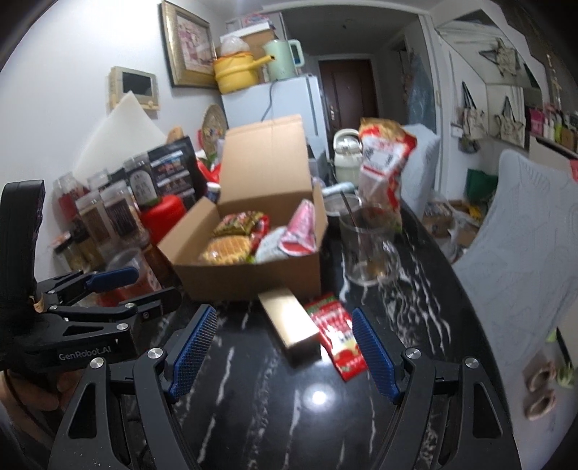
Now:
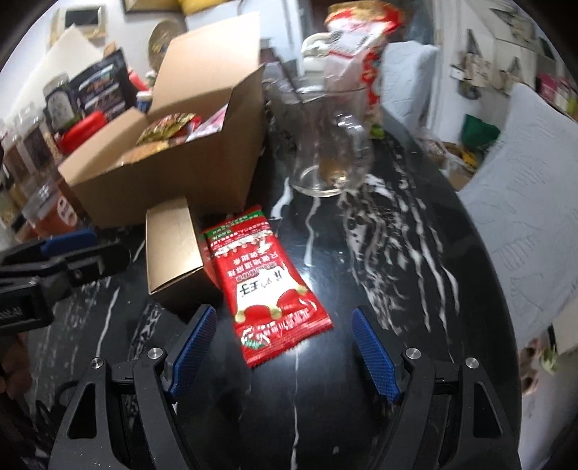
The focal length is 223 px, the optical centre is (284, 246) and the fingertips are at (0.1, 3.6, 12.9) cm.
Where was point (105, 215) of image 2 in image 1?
[204, 291]
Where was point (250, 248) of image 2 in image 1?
[334, 320]
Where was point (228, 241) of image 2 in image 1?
[319, 316]
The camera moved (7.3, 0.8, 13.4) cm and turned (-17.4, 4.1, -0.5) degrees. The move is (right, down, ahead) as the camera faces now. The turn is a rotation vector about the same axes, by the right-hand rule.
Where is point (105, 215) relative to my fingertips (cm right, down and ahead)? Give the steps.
Same point in image 1: (204, 291)
Lens distortion: too large to triangulate
Estimated depth ≈ 21.9 cm
Right of the camera ≈ -23.5 cm
Down from the camera ≈ -4.1 cm
From the fingertips = (right, down, depth) − fingertips = (-23.5, -4.1, 21.9) − (0.1, 3.6, 12.9) = (-23.6, -7.7, 9.0) cm
Between the fingers? no
